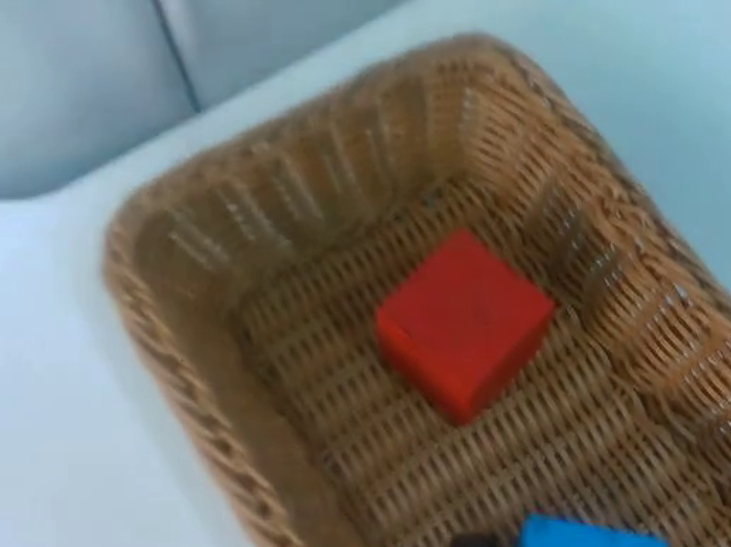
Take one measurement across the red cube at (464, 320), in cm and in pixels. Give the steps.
Actual size ≈ 6.3 cm
Opposite edges: (410, 381), (511, 270)
Size in pixels = √((511 - 410)² + (381 - 270)²) = 150 px
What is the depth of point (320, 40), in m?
0.48
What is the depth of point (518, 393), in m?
0.37
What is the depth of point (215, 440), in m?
0.31
